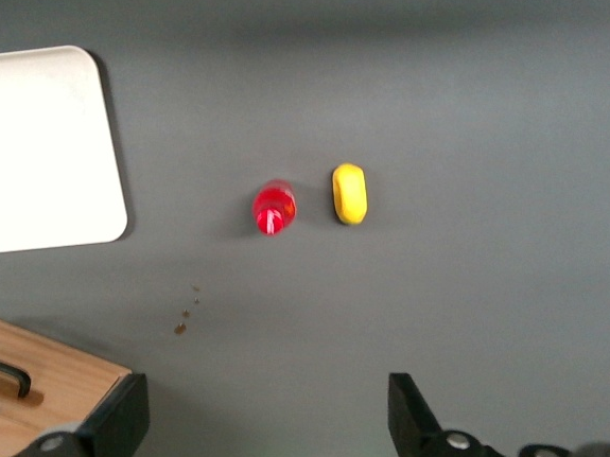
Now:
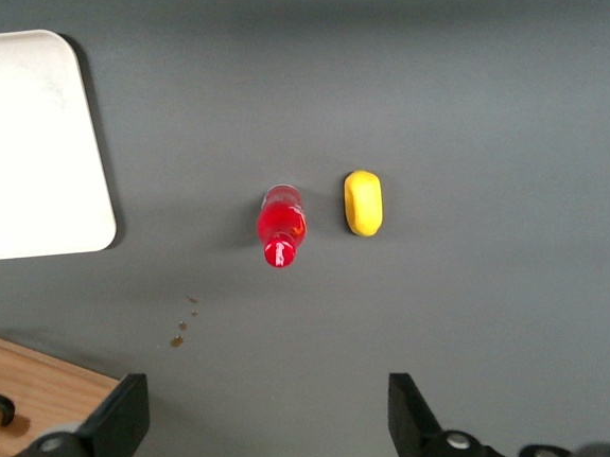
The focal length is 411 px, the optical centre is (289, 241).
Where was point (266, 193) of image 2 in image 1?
[262, 185]
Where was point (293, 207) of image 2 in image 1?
[284, 191]
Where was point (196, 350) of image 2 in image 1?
[198, 337]
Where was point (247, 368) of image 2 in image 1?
[246, 355]
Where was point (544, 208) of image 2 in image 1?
[516, 198]
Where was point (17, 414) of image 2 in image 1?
[32, 389]
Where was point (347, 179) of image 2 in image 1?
[334, 172]
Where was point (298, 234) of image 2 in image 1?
[288, 213]
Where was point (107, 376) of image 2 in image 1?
[114, 364]
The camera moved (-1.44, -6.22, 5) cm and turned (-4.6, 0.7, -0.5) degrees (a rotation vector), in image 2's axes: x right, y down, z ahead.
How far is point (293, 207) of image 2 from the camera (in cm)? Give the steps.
Match in image 1: (284, 191)
Lens distortion: small
With the camera's turn undone = (284, 191) rotated by (4.6, -0.7, 0.5) degrees = (279, 157)
Parallax in y = 157 - 207 = -50 px
Pixels from centre = 157 - 241 = -84 px
Depth = (focal length · move down - pixels from centre · move ahead) / parallax = (411 · (-6.22) - (-84) · 5) / (-50) = (-2556.42 - (-420)) / (-50) = -2136.42 / (-50) = 42.7 cm
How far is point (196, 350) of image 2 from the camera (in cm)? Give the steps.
Match in image 1: (198, 337)
Lens distortion: small
With the camera's turn undone = (198, 337) rotated by (4.6, -0.7, 0.5) degrees = (193, 302)
Parallax in y = 302 - 350 = -48 px
Pixels from centre = 302 - 241 = 61 px
Depth = (focal length · move down - pixels from centre · move ahead) / parallax = (411 · (-6.22) - 61 · 5) / (-48) = (-2556.42 - 305) / (-48) = -2861.42 / (-48) = 59.6 cm
